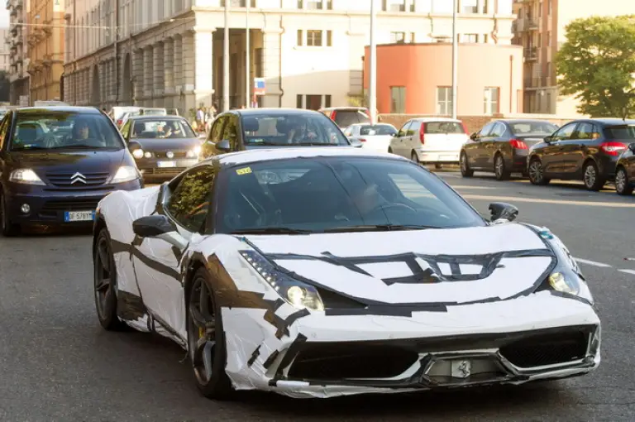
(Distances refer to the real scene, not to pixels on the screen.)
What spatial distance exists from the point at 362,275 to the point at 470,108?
63834 millimetres

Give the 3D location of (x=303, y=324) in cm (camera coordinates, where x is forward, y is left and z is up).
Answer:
(532, 6, -49)

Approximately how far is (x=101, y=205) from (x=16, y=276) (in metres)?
3.15

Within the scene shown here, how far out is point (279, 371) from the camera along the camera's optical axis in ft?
17.8

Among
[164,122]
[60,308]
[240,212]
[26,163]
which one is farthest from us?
[164,122]

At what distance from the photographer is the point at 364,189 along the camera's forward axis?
22.4ft

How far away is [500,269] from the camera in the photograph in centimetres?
573

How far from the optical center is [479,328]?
5.34 metres

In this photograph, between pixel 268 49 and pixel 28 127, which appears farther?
pixel 268 49

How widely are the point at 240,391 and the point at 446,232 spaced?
1316 millimetres

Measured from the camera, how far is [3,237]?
1559 cm

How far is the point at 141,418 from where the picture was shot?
567 cm

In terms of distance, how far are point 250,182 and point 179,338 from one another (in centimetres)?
93

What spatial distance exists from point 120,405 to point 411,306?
156cm

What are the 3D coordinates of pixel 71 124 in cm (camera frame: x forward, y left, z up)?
(1661, 329, 116)

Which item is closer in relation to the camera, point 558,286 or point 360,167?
point 558,286

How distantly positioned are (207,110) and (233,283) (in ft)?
220

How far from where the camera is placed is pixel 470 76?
221ft

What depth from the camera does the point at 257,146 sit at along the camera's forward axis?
1870 cm

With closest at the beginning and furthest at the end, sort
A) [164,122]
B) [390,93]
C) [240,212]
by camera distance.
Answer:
[240,212] < [164,122] < [390,93]

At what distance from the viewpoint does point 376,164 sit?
712 centimetres

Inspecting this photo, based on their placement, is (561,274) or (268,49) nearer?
(561,274)

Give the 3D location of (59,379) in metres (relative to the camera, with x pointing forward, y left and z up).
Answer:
(6.62, 1.38, -0.90)
